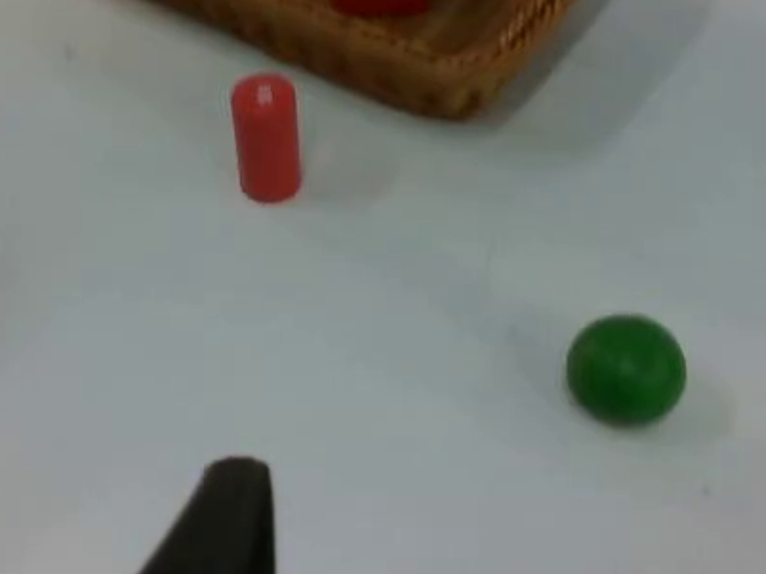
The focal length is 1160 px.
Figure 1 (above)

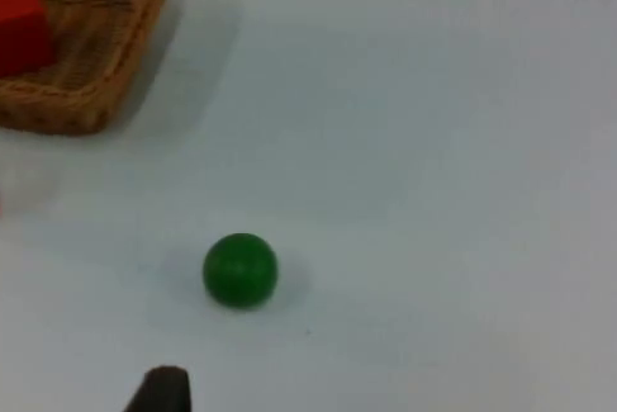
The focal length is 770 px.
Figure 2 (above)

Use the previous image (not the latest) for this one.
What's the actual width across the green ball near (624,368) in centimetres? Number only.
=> 4
